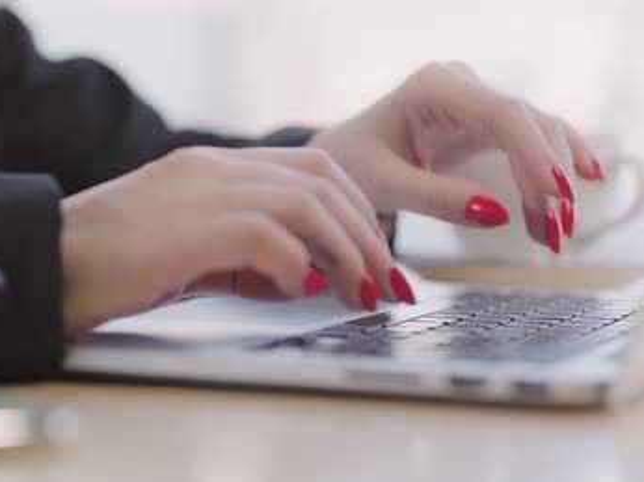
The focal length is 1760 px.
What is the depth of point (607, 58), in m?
1.37
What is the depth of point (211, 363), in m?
0.62
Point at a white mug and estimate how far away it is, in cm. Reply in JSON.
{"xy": [589, 205], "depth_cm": 98.1}
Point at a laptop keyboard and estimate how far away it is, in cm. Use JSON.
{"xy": [484, 330], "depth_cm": 69.7}
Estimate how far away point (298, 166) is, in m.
0.67
